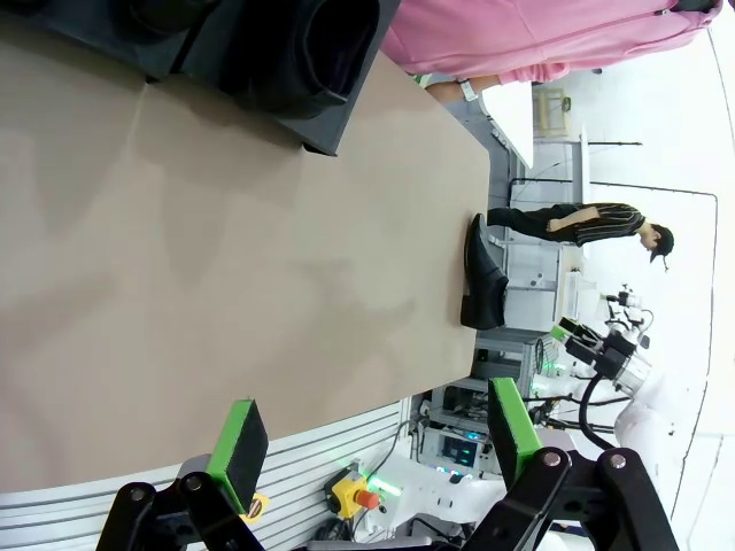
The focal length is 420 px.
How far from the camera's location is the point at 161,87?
335 millimetres

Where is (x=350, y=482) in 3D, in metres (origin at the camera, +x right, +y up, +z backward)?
(-0.037, -0.421, -0.809)

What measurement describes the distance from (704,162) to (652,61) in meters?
1.266

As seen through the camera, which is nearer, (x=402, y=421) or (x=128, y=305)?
(x=128, y=305)

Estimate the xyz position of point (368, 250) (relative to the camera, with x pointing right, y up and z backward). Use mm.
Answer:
(-1, 48, -635)

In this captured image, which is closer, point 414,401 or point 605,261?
point 414,401

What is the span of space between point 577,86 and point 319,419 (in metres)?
4.656

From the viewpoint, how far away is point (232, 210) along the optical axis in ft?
1.396

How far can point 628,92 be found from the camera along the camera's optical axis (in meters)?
3.508

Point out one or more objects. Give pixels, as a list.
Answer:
- stand [323,109]

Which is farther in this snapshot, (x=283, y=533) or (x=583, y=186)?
(x=583, y=186)

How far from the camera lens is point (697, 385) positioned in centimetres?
299.6

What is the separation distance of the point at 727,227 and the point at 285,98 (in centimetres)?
441.7

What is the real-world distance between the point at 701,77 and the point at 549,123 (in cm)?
193.4

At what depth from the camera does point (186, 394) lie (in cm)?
39.3

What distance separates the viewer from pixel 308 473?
30.20 inches

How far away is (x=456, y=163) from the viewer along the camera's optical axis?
87.6 centimetres

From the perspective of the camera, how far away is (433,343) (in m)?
0.855
